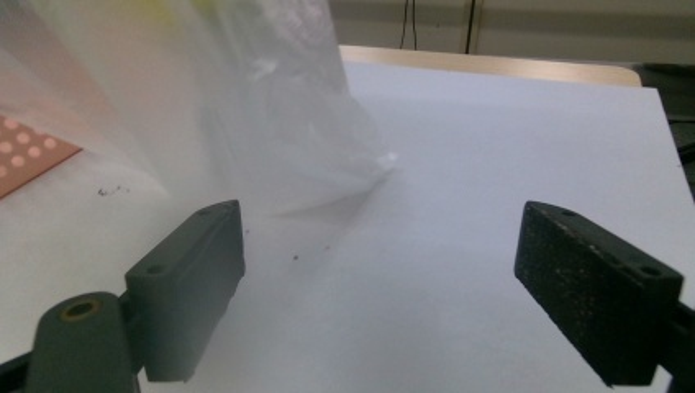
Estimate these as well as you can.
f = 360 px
I'd like the distance from the camera to the point at (546, 194). (in centimeters)
Answer: 25.5
I'd like the distance from the camera to the point at (592, 20). (in centimeters)
Answer: 124.5
I'd like the distance from the camera to the point at (171, 298). (in centimeters)
Answer: 6.4
I'd like the distance from the camera to the point at (631, 333). (in centimeters)
Answer: 6.5
